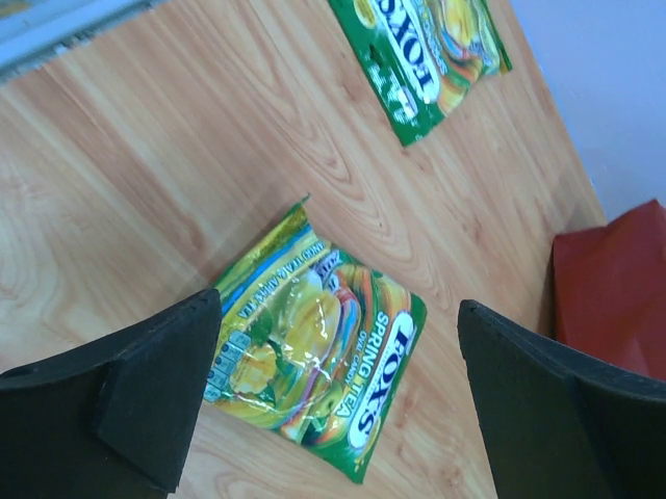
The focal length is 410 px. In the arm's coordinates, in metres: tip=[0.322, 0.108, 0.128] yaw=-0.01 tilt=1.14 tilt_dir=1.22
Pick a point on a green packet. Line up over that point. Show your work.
Green packet: pixel (319, 332)
Where the gripper would land: (241, 305)
Error right in the picture ~ 0.048 m
Error up in the picture ~ -0.015 m
Picture right, in the arm's axes = (cos(yaw), sin(yaw)) = (cos(-0.01), sin(-0.01)) = (1.000, -0.010)
Picture up, in the arm's axes = (-sin(yaw), cos(yaw)) = (0.010, 1.000)
Move = error right * picture right + error up * picture up = 0.048 * (1.000, -0.010) + (-0.015) * (0.010, 1.000) = (0.048, -0.015) m
Goal = tip + move = (0.322, 0.108) + (0.048, -0.015) = (0.370, 0.093) m
Length of the move = sqrt(0.048**2 + (-0.015)**2) = 0.050 m
Lined up to begin with (within 0.02 m)? 0.050 >= 0.02, so no
